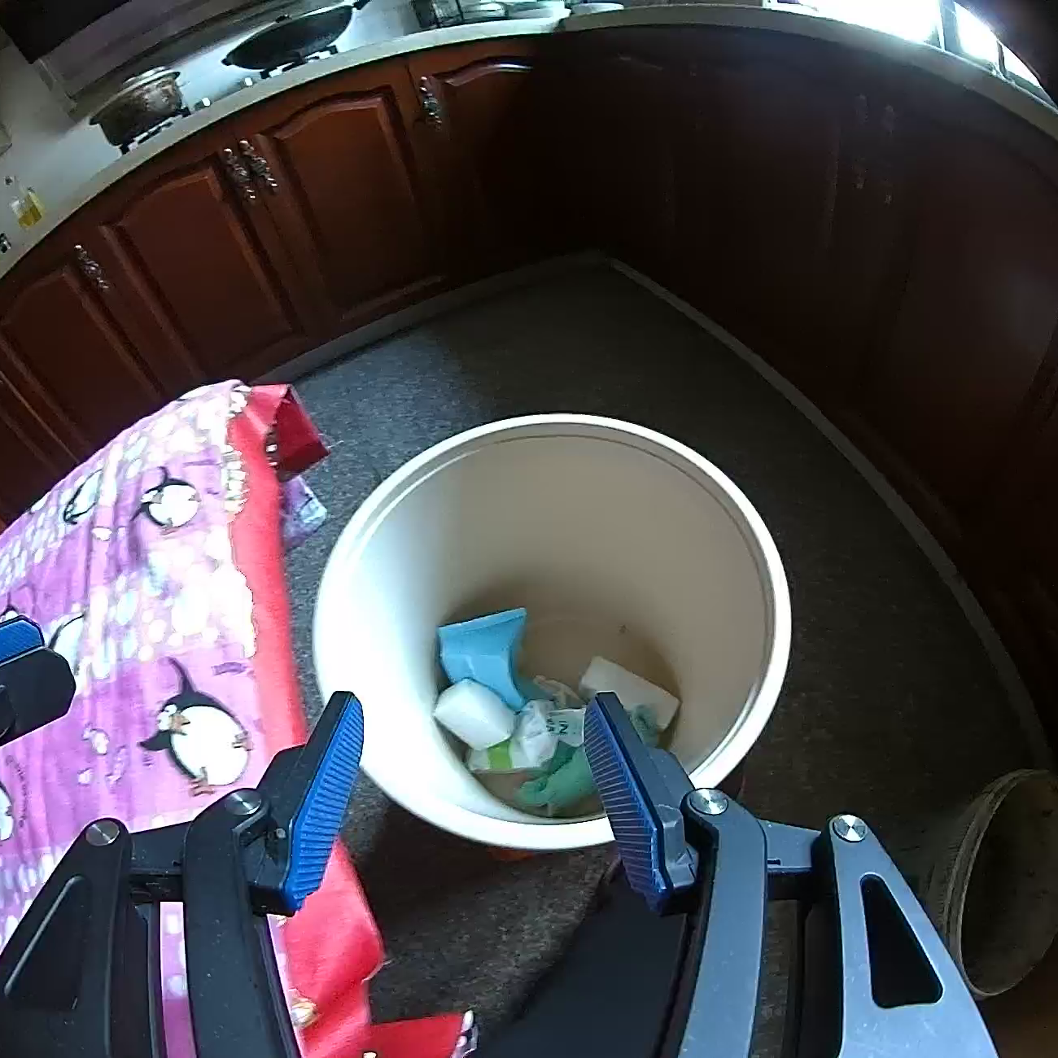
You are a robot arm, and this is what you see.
- Is the cream bin at (771, 570) farther from the camera or closer to it than the white sponge?
= closer
- Horizontal direction for moving the cream bin at (771, 570) to the white sponge? (left/right)
= left
- Considering the gripper fingers open to 100 mm, is the white sponge too wide to fit between them? Yes or no?
= No.
